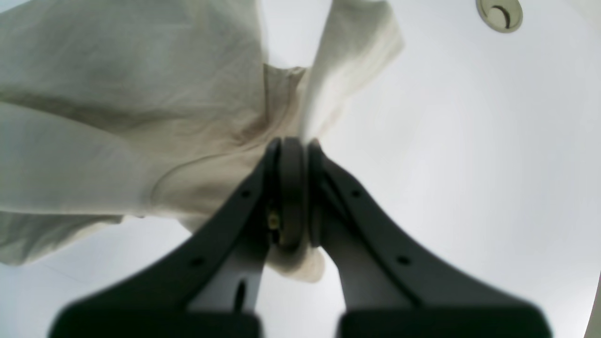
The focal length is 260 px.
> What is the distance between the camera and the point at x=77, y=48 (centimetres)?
Maybe 18.7 cm.
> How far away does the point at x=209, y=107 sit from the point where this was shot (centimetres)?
That's 19.8 cm.
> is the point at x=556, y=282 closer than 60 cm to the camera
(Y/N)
Y.
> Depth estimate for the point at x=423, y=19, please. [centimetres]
28.4 cm from the camera.
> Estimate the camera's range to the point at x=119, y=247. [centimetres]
The depth is 20.8 cm.
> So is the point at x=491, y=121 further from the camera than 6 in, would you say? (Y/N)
Y.
